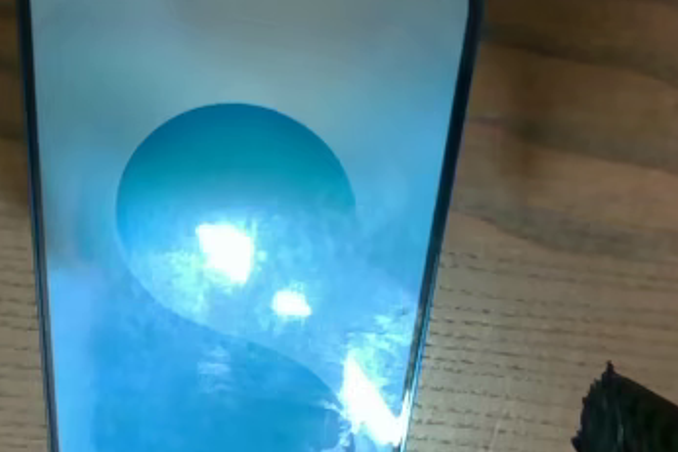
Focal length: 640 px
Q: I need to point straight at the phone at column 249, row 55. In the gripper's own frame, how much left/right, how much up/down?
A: Left: 5 millimetres / up: 45 millimetres
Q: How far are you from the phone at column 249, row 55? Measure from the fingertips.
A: Around 56 millimetres
